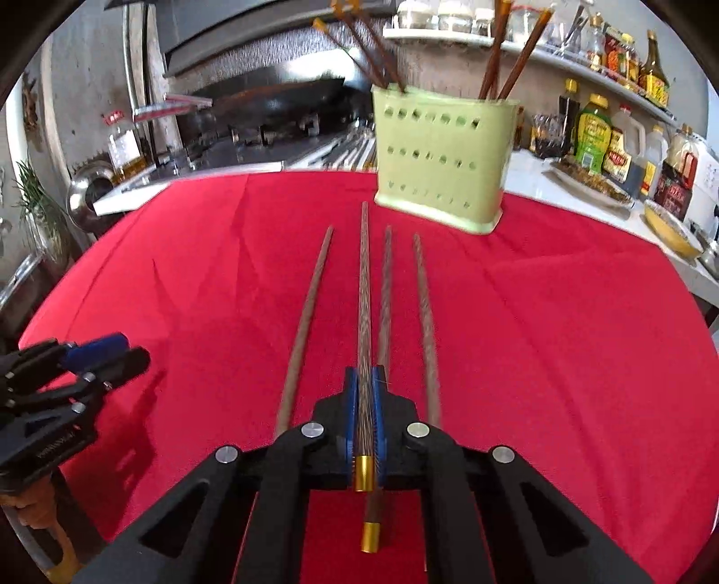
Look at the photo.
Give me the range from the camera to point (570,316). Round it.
about 17 cm

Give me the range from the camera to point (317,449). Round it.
about 7 cm

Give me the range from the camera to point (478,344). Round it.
about 16 cm

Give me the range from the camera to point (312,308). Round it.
about 19 cm

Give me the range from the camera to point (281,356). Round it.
about 17 cm

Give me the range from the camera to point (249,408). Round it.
about 14 cm

